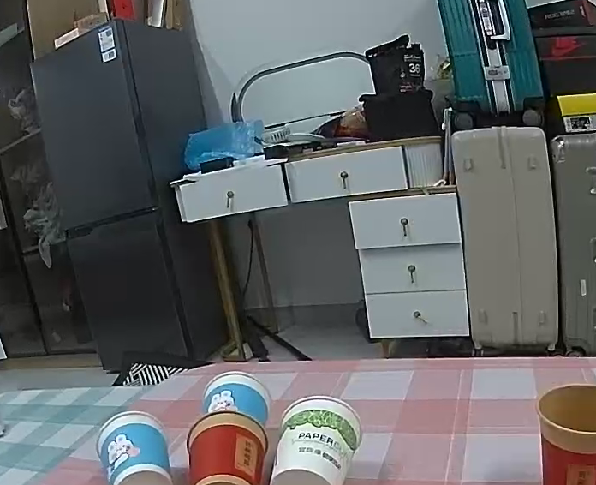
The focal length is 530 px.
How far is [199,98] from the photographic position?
7.591 ft

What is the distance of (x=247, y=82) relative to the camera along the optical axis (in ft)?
7.411

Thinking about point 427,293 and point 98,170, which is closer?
point 427,293

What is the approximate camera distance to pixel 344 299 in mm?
2319

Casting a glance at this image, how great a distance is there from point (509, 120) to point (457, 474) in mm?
1431

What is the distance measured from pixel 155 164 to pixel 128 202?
0.590 feet

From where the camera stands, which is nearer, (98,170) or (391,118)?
(391,118)

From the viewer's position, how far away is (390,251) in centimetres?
172.7

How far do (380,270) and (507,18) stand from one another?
95.9cm

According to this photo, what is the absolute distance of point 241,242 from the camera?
2.376 metres

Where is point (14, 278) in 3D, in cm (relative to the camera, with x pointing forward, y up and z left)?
(246.9, -10.3, 146.8)

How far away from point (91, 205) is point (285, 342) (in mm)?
997

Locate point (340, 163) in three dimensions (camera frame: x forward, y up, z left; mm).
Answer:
(1732, 266, -138)

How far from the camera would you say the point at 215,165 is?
75.31 inches

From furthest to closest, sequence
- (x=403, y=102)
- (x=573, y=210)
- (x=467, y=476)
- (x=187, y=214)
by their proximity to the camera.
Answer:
(x=187, y=214) > (x=403, y=102) > (x=573, y=210) > (x=467, y=476)

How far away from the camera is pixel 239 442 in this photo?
1.328 ft

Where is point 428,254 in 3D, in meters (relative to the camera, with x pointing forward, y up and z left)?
(1.683, -0.026, -0.421)

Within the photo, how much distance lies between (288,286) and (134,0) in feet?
5.318

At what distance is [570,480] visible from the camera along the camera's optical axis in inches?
11.78

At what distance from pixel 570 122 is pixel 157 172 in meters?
1.480

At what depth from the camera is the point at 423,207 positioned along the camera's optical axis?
1658 millimetres

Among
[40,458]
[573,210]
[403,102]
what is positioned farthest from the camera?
[403,102]

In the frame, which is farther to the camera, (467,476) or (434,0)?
(434,0)
